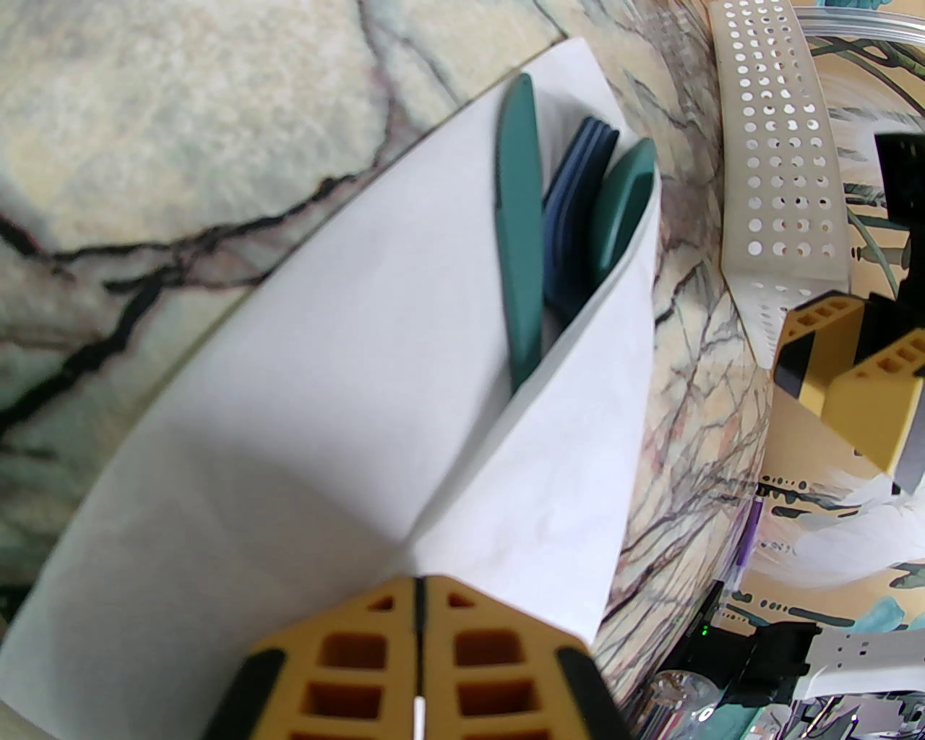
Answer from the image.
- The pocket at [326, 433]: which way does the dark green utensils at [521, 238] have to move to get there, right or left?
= left
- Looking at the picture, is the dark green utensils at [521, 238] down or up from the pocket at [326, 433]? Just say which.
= up
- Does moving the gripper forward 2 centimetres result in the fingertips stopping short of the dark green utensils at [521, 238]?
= Yes.
